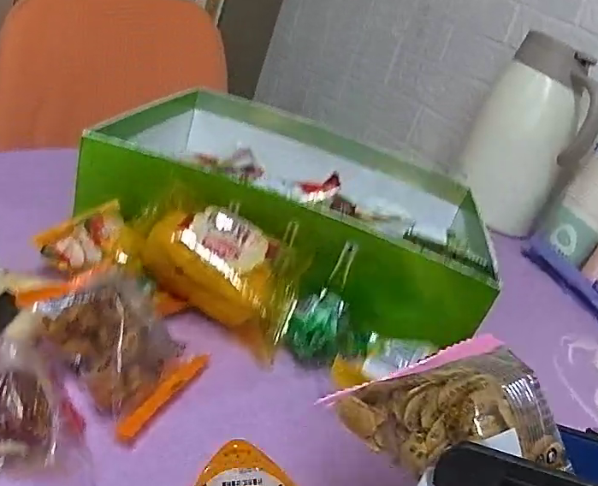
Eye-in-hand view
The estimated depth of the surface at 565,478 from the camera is 11.3 centimetres.
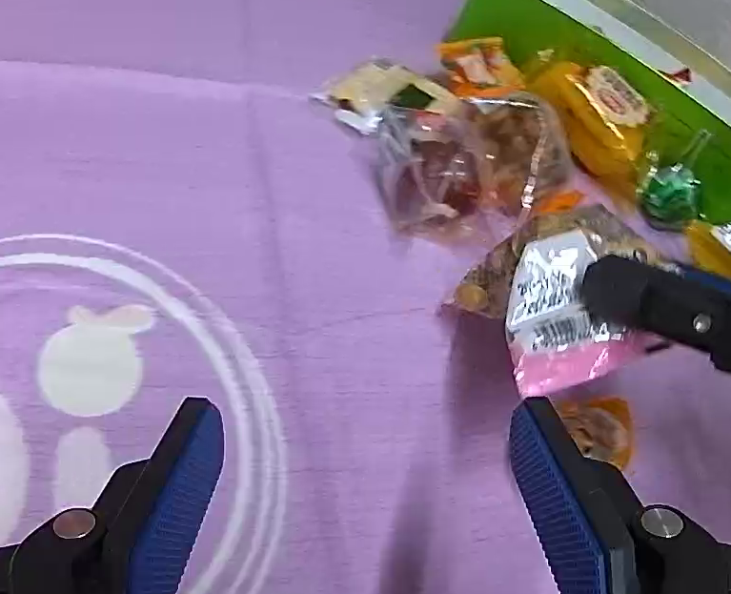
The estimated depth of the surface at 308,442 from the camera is 16.9 centimetres.
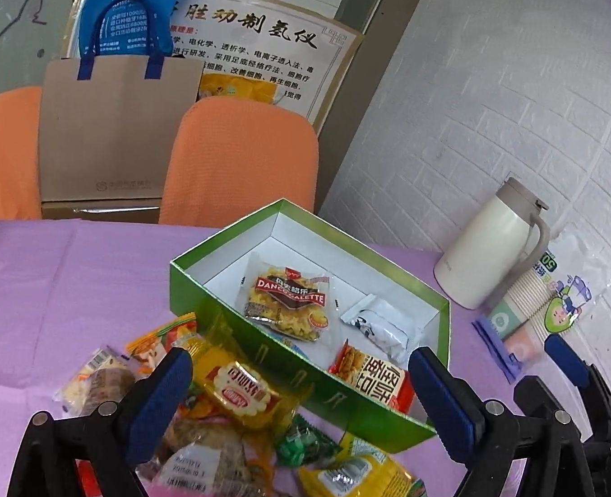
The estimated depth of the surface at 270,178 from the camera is 64.4 centimetres.
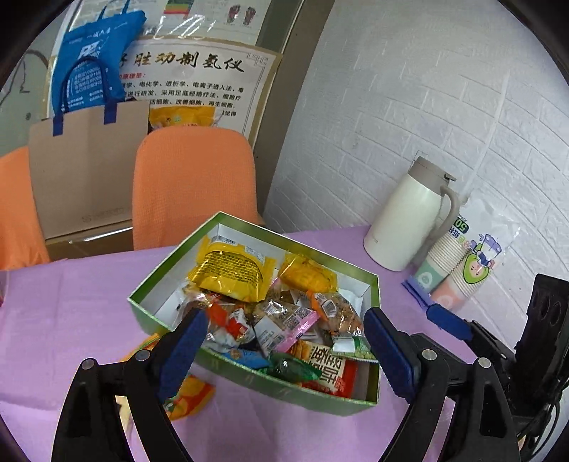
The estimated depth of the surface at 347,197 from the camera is 68.0 centimetres.
